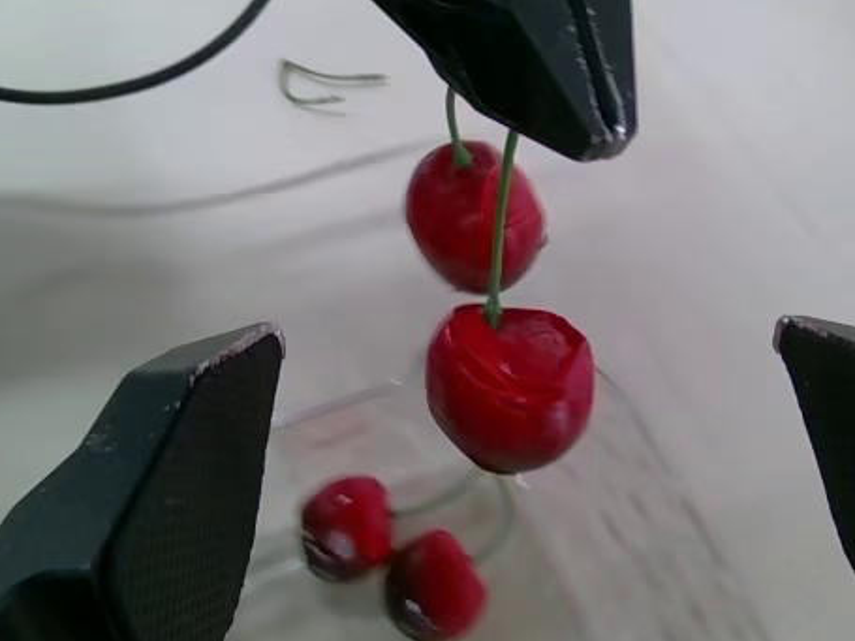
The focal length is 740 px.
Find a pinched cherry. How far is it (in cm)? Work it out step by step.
Location: (510, 388)
Edges: (501, 473), (516, 308)
Size in the image = sqrt((516 - 501)^2 + (473 - 308)^2) = 166 px
Physical size: about 2.5 cm
Distance from the camera = focal length * physical size / size in the image = 740 * 2.5 / 166 = 11.1 cm
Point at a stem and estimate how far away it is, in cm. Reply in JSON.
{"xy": [493, 311], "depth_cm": 11.7}
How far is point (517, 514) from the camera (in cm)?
25.2
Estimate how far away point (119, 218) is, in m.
0.310
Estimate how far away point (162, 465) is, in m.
0.065
